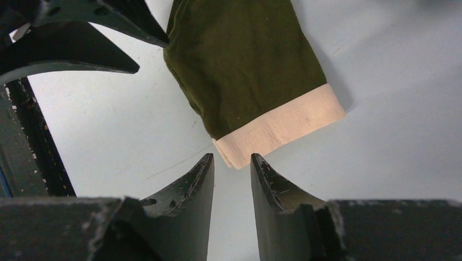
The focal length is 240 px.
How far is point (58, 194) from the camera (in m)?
0.307
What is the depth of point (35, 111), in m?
0.317
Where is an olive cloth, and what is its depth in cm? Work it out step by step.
Location: (243, 63)
Edge pixels: (185, 95), (304, 36)
Size in the image = √((304 - 185)² + (95 - 36)²) = 133 px
Physical size ≈ 13.5 cm
Depth = focal length · physical size / size in the image = 240 · 13.5 / 133 = 24.4 cm
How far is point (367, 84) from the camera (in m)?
0.225
